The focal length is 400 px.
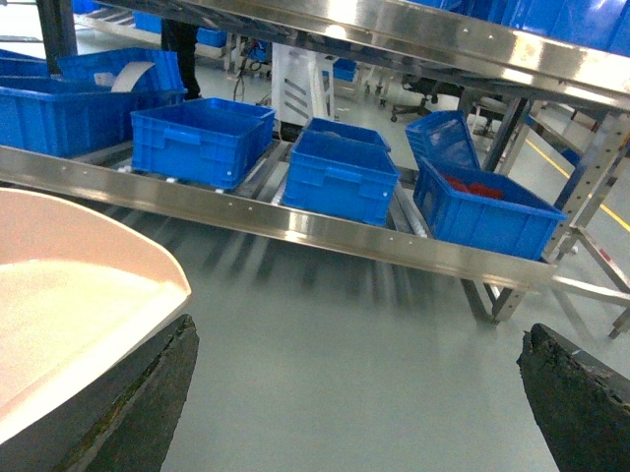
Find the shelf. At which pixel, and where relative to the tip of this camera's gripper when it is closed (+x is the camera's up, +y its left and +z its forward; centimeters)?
(325, 230), offset (5.9, -0.3, 102.8)

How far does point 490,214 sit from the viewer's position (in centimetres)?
110.2

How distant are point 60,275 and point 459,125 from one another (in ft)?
5.12

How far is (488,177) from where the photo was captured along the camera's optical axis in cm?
149.1

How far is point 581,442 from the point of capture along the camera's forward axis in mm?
80

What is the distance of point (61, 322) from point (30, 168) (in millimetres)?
1101

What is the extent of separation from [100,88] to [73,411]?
5.677 ft

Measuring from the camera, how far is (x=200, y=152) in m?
1.16

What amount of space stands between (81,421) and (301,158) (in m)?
1.08

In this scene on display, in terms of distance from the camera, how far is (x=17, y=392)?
21.5cm

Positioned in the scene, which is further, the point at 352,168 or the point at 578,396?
the point at 352,168

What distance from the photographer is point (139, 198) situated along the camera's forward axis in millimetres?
1115

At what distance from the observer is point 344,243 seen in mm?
1143

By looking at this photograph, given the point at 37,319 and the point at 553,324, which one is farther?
the point at 553,324

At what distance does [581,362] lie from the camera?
8.0cm

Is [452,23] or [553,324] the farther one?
[553,324]

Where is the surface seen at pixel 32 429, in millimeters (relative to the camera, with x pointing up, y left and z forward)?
(-30, 46, 63)

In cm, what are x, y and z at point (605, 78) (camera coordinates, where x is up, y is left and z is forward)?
(36.6, -63.0, 86.7)
